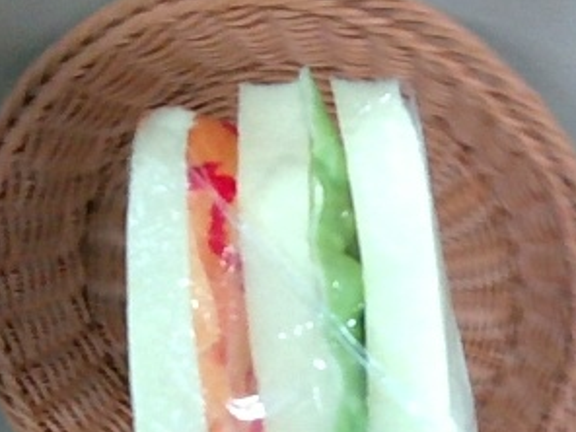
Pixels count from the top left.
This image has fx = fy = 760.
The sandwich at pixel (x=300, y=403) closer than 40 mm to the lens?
no
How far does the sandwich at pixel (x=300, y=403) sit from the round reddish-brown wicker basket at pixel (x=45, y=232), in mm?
approximately 301 mm
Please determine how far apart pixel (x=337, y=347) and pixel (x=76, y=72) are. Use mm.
approximately 259 mm
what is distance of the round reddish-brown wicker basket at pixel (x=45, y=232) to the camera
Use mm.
approximately 383 mm
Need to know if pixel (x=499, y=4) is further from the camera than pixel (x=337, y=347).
yes
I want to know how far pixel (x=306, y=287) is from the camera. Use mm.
approximately 111 mm
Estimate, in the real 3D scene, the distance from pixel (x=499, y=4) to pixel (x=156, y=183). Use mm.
approximately 265 mm
